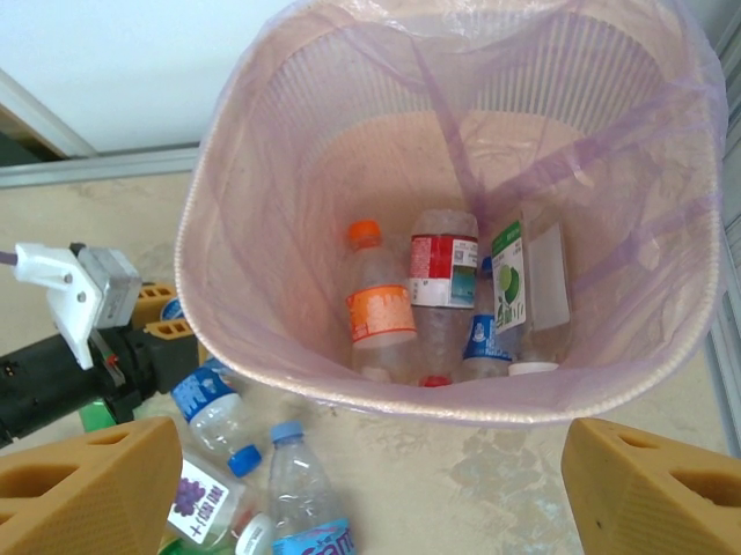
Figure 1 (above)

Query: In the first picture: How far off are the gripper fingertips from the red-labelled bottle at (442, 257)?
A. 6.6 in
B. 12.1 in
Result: B
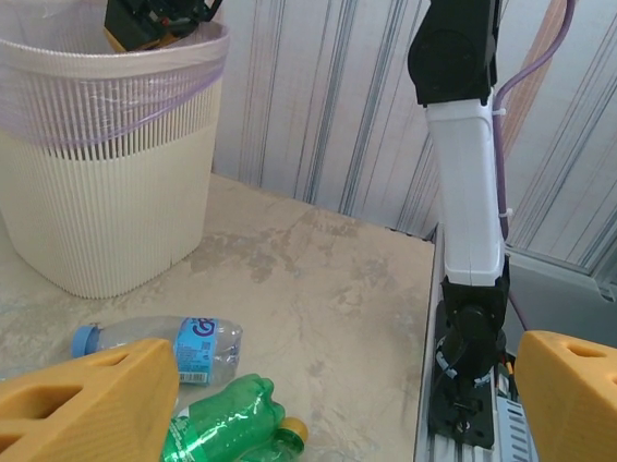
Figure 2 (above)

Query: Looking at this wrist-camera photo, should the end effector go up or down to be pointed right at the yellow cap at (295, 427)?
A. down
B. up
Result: A
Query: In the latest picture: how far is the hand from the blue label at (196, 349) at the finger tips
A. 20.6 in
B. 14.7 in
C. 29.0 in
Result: B
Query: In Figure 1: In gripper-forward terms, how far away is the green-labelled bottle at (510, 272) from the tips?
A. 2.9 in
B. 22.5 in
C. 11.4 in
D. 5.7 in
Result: C
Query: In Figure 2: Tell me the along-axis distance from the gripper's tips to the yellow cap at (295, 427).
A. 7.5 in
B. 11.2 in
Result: A
